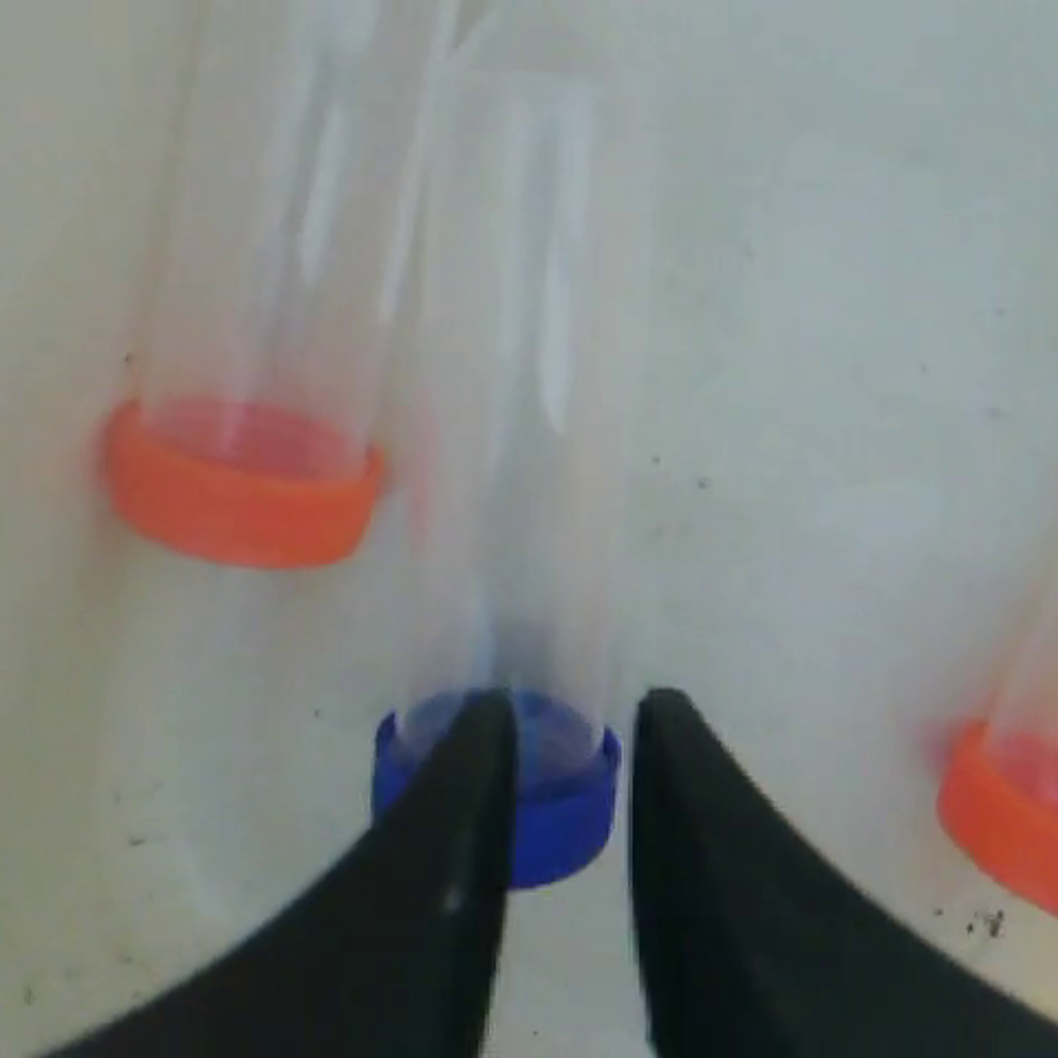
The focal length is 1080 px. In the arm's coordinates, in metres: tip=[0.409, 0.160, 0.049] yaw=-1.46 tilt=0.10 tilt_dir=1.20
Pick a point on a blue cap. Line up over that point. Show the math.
Blue cap: pixel (565, 816)
Going straight down, the gripper lands at: (602, 606)
Offset right in the picture ≈ -0.002 m
Offset up in the picture ≈ -0.017 m
Picture right, in the arm's axes = (cos(yaw), sin(yaw)) = (cos(-1.46), sin(-1.46)) = (0.111, -0.994)
Picture up, in the arm's axes = (-sin(yaw), cos(yaw)) = (0.994, 0.111)
Move = offset right * picture right + offset up * picture up = -0.002 * (0.111, -0.994) + (-0.017) * (0.994, 0.111) = (-0.017, 0.000) m
Goal = tip + move = (0.409, 0.160) + (-0.017, 0.000) = (0.392, 0.160) m
Length of the move = sqrt((-0.017)^2 + 0.000^2) = 0.017 m
Lined up already (within 0.02 m)? 0.017 < 0.02, so yes
